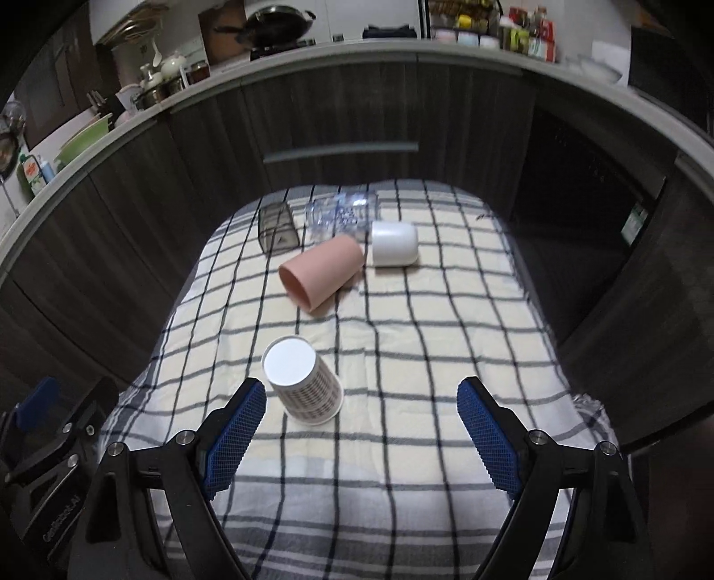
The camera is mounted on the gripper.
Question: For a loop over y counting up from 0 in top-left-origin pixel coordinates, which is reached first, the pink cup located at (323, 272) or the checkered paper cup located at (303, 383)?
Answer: the pink cup

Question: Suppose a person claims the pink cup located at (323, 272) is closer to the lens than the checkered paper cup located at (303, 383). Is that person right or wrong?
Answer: wrong

